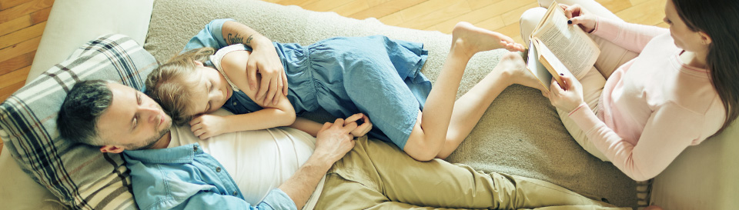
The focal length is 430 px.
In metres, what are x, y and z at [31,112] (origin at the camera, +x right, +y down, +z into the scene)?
(-0.89, 0.02, 1.13)

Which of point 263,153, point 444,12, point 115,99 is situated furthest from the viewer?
point 444,12

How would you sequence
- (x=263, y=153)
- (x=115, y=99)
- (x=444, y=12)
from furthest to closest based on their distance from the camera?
(x=444, y=12), (x=263, y=153), (x=115, y=99)

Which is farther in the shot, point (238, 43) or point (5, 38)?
point (5, 38)

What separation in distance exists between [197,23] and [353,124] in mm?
787

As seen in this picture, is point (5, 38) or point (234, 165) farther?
point (5, 38)

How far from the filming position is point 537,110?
1480mm

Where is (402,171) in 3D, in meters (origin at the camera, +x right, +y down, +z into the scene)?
(0.10, 0.21, 1.36)

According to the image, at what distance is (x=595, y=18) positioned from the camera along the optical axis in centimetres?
135

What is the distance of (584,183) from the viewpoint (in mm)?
1386

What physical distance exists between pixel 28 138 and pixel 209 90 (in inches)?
18.5

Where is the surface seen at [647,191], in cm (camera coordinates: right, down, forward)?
(90, 28, 138)

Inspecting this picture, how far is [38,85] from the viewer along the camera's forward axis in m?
1.19

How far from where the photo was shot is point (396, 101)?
1.34 metres

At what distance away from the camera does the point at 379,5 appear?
7.05ft

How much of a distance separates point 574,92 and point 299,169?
850 mm

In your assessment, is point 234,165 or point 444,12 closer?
point 234,165

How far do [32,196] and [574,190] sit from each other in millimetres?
1623

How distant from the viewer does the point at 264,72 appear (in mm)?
1302

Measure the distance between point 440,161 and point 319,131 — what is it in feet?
1.37

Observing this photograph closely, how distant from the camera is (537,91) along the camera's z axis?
151cm

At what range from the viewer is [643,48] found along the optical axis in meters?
1.33

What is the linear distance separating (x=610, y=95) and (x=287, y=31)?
3.76 ft
